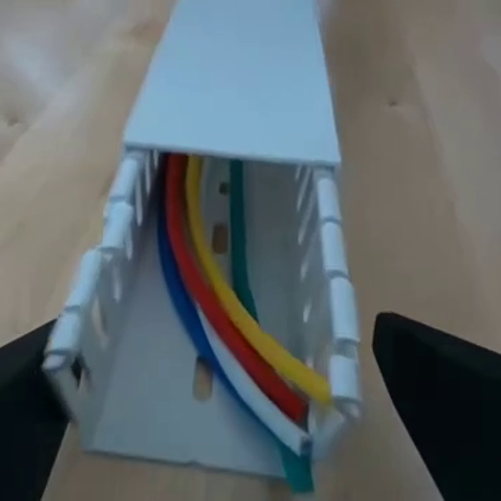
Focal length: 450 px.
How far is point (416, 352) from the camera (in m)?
0.09
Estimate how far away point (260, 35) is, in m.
0.15
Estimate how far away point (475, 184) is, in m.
0.17
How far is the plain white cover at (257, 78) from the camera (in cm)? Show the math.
Actual span ~ 5.2 cm
Edges: (149, 71), (327, 83)
Span in the image = sqrt((327 - 149)**2 + (83 - 71)**2) = 178 px
Depth = focal length * actual span / span in the image = 450 * 5.2 / 178 = 13.1 cm
